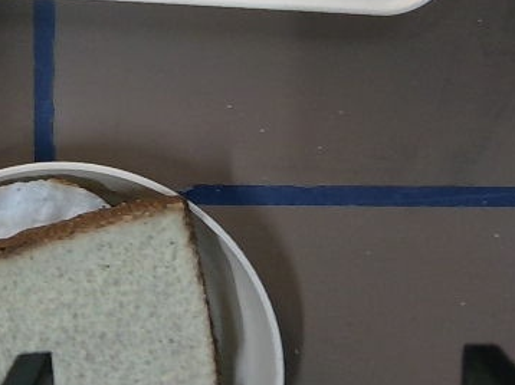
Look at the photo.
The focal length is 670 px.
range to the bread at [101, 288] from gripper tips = 133 millimeters
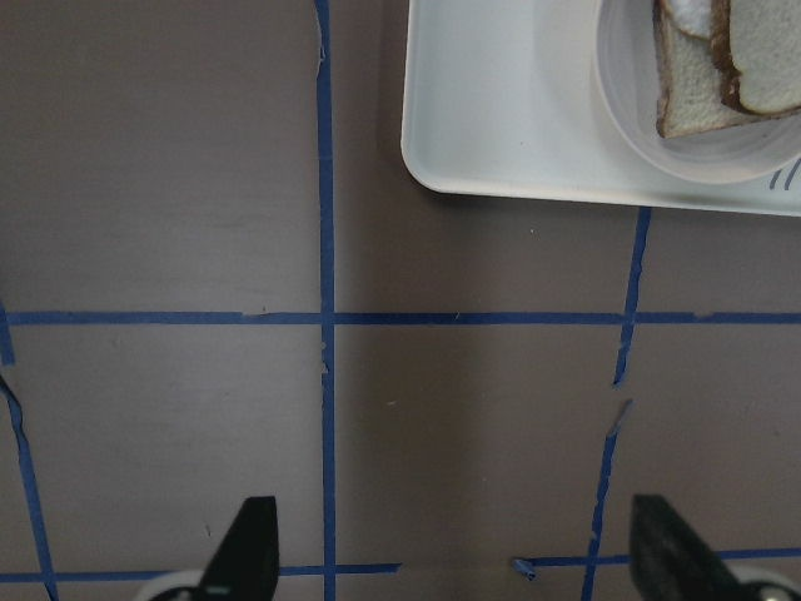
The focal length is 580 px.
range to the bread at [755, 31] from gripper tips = 371 millimeters
